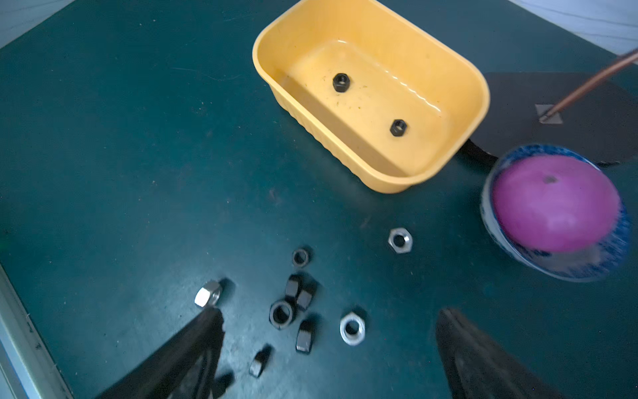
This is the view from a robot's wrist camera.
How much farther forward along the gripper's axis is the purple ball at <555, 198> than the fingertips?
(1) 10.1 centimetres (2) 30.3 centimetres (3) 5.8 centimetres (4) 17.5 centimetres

(1) 10.1 centimetres

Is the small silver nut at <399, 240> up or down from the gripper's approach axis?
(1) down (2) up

(1) down

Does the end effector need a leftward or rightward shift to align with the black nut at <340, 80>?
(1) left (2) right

(2) right

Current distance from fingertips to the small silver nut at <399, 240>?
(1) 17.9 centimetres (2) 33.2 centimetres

(1) 17.9 centimetres

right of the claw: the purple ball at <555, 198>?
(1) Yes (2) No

(1) Yes

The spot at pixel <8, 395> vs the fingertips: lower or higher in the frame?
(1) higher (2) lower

(2) lower

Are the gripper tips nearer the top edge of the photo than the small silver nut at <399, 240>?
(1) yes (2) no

(2) no

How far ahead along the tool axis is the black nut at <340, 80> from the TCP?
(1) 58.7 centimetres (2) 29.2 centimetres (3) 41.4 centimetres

(2) 29.2 centimetres

